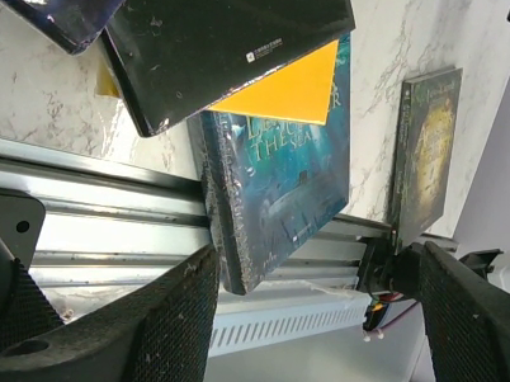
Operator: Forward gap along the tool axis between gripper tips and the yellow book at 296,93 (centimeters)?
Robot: Approximately 16.5 centimeters.
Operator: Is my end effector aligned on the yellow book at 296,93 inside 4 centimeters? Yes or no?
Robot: No
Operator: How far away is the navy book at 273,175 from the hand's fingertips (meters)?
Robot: 0.220 meters in a straight line.
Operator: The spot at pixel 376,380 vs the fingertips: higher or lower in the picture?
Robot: The spot at pixel 376,380 is lower in the picture.
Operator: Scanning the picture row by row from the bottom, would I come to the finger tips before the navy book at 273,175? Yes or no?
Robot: Yes.
